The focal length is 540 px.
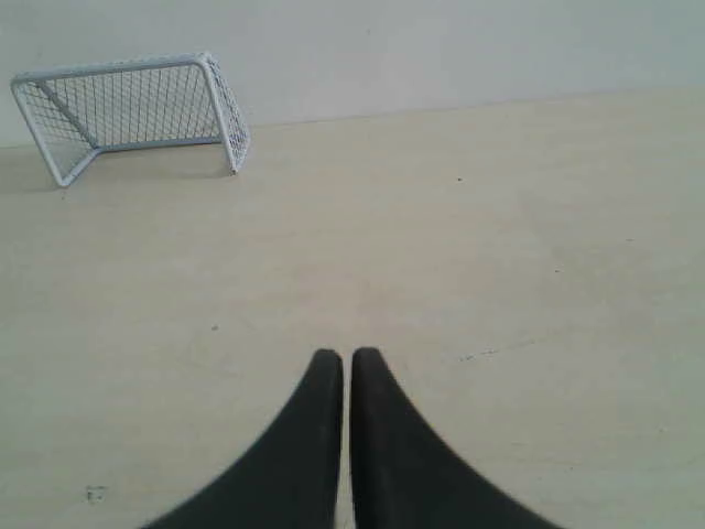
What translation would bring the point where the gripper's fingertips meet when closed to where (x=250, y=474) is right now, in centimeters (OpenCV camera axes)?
(-1.2, -0.2, -5.0)

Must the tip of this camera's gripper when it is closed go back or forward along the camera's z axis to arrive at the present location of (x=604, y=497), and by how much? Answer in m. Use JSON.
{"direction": "forward", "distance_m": 0.145}

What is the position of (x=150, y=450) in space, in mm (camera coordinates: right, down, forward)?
(-117, 121, 318)

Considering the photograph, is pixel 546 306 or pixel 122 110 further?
pixel 122 110

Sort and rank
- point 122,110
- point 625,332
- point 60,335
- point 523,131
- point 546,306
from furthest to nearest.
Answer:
1. point 122,110
2. point 523,131
3. point 60,335
4. point 546,306
5. point 625,332

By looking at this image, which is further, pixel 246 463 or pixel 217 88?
pixel 217 88

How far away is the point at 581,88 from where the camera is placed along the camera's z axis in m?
0.660

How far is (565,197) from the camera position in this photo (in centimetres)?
48.6

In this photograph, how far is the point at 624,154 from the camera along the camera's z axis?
0.537 meters

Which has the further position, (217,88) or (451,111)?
(451,111)

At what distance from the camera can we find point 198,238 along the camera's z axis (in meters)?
0.501

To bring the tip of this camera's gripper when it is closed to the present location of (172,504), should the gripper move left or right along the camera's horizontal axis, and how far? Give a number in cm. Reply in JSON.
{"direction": "left", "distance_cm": 9.4}

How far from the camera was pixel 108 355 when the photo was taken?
38.7cm

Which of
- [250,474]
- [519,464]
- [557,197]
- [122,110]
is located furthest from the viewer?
[122,110]

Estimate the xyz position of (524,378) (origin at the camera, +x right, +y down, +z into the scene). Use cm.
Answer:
(10.4, 8.2, 32.8)

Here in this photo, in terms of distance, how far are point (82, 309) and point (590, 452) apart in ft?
1.228

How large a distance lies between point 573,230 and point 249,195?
309 millimetres

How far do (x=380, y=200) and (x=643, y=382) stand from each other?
27.7 cm

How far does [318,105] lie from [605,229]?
38.3 cm

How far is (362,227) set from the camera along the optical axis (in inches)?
19.09

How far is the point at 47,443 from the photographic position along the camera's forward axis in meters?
0.331

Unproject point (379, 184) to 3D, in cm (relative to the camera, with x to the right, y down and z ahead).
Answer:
(2.9, -5.8, 54.6)

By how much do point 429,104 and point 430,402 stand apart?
0.449 metres

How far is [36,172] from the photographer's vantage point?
2.190ft

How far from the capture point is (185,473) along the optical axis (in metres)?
0.303

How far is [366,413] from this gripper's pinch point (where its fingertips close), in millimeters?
32

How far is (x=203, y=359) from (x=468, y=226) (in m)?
0.242
